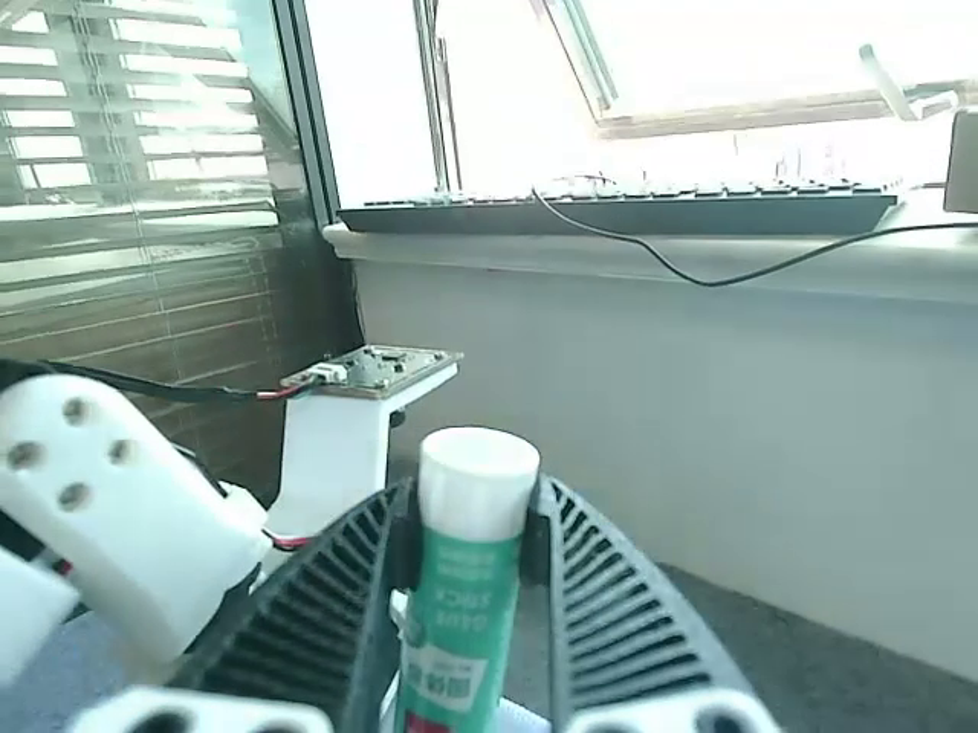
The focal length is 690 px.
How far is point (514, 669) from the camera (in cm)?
46.7
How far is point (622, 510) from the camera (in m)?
0.56
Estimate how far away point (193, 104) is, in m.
0.68
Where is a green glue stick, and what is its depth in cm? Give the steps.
Pixel: (477, 480)
Opposite edges: (421, 578), (517, 588)
Span in pixels = sqrt((517 - 421)^2 + (588 - 578)^2) = 97 px
Physical span ≈ 1.7 cm
Distance from the camera = focal length * physical span / span in pixels = 690 * 1.7 / 97 = 12.1 cm
